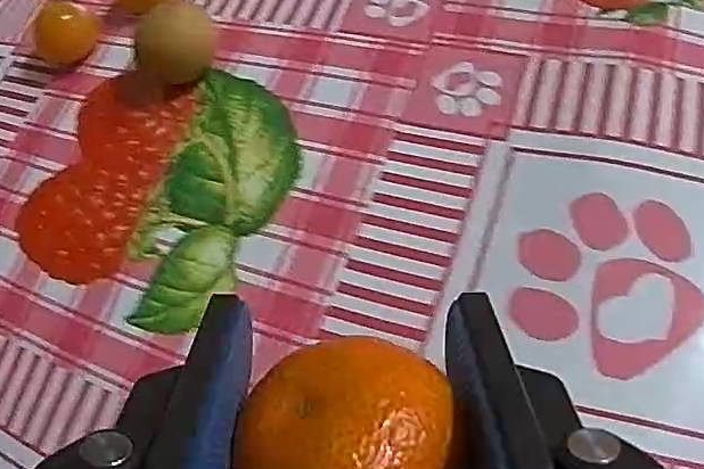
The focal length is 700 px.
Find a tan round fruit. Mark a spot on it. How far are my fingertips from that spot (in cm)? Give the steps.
Where the fingertips would meet: pixel (350, 334), depth ~ 12.9 cm
Tan round fruit: pixel (176, 38), depth ~ 20.2 cm
Ahead = object depth - fingertip depth = 20.2 - 12.9 = 7.3 cm
Right of the fingertips ~ -5.1 cm
Down from the fingertips ~ -6.7 cm
Total distance = sqrt(ahead**2 + right**2 + down**2) = sqrt(7.3**2 + (-5.1)**2 + (-6.7)**2) = 11.1 cm
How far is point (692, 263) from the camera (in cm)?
15.0
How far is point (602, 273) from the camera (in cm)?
15.5
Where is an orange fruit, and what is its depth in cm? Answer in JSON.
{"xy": [346, 465], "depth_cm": 8.4}
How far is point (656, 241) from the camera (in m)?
0.155
